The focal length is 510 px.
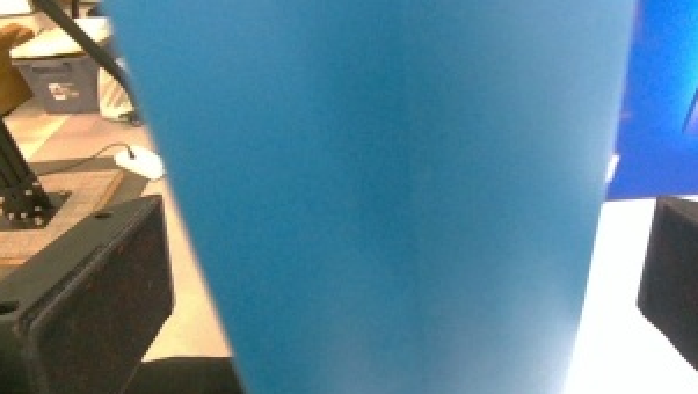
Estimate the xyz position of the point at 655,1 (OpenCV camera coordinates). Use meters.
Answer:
(0.155, -0.099, 0.248)

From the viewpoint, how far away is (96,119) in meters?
2.091

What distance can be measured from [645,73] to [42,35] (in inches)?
102.73

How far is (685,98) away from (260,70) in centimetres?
30.6

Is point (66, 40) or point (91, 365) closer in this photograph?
point (91, 365)

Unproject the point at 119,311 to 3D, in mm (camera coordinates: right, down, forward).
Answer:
(-34, 17, 75)

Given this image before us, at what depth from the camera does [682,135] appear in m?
0.295

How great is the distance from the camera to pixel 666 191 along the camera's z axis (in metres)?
0.321

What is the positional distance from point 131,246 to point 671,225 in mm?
86

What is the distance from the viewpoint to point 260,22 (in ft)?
0.163

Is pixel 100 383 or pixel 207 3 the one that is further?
pixel 100 383

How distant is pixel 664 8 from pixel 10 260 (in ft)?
5.171

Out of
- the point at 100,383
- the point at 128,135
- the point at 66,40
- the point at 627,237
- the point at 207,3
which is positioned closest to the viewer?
the point at 207,3

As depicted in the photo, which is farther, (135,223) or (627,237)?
(627,237)

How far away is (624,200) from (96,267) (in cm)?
33.6

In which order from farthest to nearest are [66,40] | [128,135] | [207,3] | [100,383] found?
[66,40] > [128,135] > [100,383] > [207,3]

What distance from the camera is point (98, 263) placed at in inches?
2.72

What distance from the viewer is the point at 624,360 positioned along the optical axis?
237 mm

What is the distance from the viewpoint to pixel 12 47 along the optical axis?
2278 mm

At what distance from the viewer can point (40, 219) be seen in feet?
4.971

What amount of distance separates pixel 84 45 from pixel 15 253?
0.817 m

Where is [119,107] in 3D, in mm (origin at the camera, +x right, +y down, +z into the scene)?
(-930, -363, 2043)

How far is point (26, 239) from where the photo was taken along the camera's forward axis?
1.438 meters
